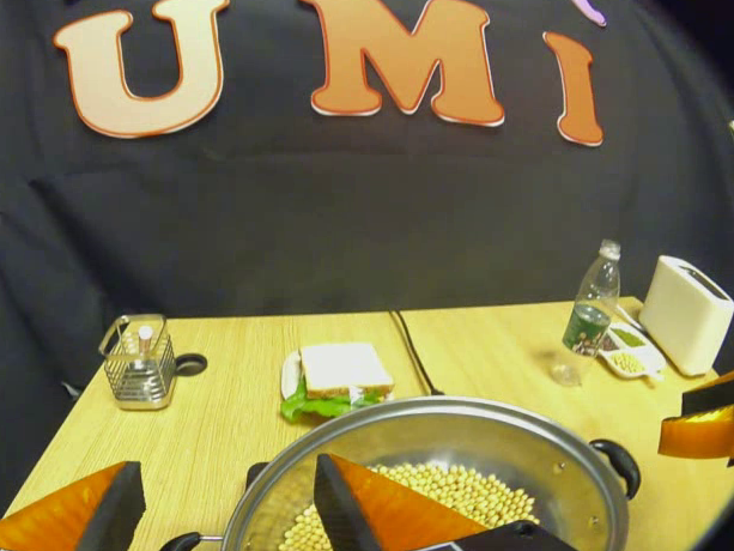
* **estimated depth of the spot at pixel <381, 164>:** 60.2 cm.
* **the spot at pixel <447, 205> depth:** 65.2 cm.
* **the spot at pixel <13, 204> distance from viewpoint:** 44.8 cm.
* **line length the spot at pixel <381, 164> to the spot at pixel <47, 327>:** 70.9 cm.
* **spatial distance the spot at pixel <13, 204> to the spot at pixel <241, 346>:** 51.4 cm.
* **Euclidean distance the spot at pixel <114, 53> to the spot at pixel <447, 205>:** 61.6 cm.
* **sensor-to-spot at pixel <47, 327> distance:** 53.6 cm.
